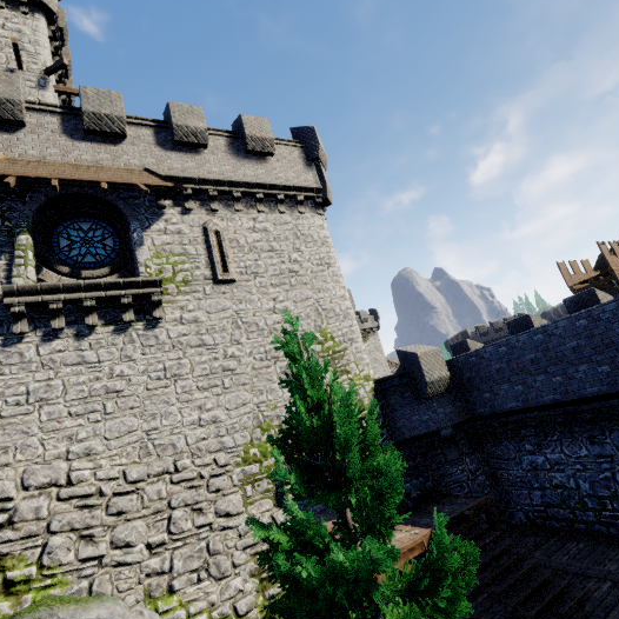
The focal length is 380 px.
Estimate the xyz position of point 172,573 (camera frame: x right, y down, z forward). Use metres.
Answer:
(-3.55, 6.90, 10.20)

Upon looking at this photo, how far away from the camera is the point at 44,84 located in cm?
2057

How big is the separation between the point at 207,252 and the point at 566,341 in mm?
13096

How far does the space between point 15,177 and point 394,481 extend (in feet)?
44.4

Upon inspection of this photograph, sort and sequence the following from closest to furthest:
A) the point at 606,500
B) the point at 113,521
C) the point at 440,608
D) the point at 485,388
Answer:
the point at 440,608, the point at 113,521, the point at 606,500, the point at 485,388

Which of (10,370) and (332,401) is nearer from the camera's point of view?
(332,401)

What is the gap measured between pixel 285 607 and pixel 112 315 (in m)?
10.00

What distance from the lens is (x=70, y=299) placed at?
1184cm

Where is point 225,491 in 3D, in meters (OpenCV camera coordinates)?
(-2.54, 5.57, 11.82)

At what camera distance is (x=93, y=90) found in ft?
46.8

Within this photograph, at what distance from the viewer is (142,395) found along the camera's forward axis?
12.1 meters

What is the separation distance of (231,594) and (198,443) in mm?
4163

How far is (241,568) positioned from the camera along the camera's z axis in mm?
10956

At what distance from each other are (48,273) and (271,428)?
880 cm

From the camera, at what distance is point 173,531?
10.7 meters

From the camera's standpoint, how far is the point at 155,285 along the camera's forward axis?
13.0 metres

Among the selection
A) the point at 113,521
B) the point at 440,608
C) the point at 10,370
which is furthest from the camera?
the point at 10,370

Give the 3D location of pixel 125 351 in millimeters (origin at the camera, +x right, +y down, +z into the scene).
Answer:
(-5785, 1311, 12343)

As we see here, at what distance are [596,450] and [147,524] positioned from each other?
1390cm

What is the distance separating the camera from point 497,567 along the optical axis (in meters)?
10.1

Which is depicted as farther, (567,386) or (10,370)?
(567,386)

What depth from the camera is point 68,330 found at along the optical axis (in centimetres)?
1193

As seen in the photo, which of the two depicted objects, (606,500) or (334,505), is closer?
(334,505)
